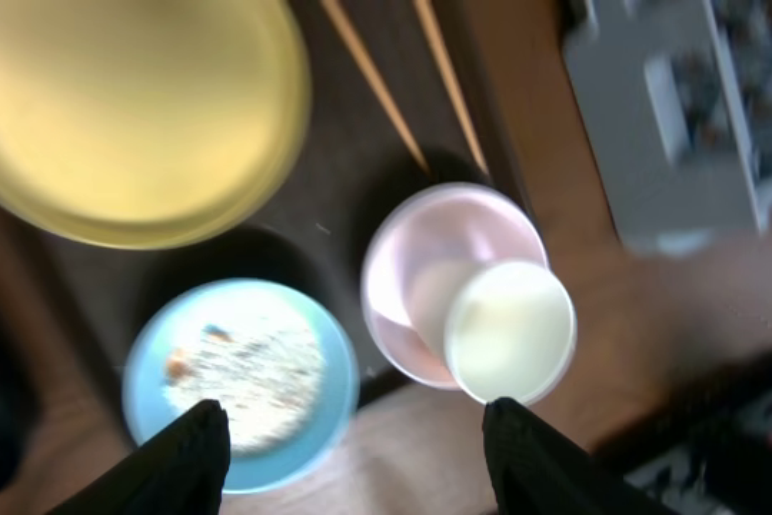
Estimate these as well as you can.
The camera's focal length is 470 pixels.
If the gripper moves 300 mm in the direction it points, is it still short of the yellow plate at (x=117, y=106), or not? No
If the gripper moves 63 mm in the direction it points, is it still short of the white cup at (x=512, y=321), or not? Yes
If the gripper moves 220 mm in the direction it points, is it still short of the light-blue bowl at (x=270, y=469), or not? No
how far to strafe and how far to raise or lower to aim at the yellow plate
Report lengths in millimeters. 132 mm to the left; 35 mm up
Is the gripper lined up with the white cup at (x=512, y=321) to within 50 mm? No
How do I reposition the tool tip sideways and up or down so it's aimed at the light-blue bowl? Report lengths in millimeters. 47 mm to the left; 156 mm down
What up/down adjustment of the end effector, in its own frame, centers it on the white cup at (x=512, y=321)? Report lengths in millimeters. 68 mm down
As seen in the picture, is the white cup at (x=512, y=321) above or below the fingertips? Above
